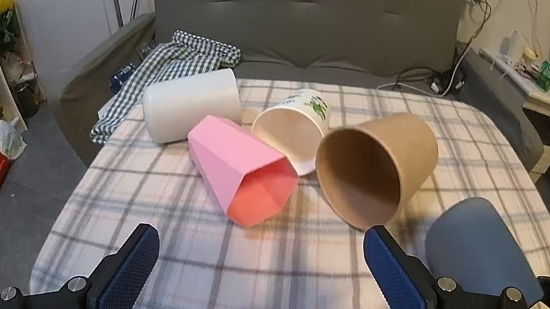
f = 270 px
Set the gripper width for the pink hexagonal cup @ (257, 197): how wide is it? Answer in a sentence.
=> That'd be about 58 millimetres.
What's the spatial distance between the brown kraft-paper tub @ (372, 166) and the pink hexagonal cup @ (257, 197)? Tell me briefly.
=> Close to 123 millimetres.
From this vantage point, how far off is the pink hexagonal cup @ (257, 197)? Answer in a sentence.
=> The depth is 244 millimetres.
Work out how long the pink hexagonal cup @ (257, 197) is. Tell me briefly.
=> close to 106 millimetres
